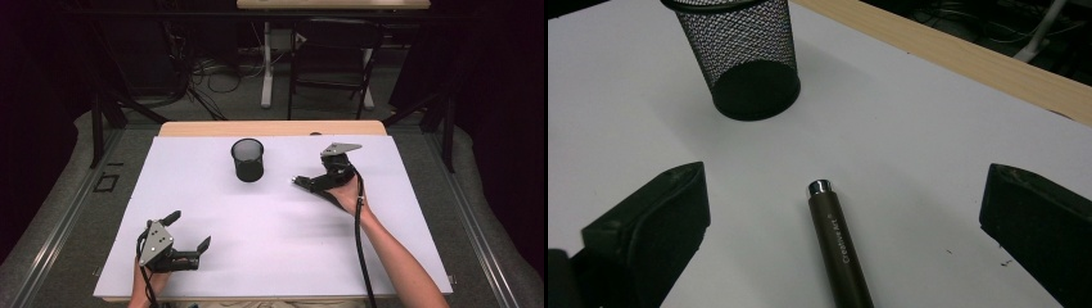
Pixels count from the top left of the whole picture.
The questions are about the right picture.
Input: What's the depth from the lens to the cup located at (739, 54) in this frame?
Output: ~194 mm
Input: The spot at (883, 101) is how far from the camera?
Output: ~246 mm
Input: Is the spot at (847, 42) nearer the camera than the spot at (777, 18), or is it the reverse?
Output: The spot at (777, 18)
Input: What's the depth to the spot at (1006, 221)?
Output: ~78 mm
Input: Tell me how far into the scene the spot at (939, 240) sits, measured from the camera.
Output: ~168 mm
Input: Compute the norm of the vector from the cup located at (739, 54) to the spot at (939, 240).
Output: ~179 mm
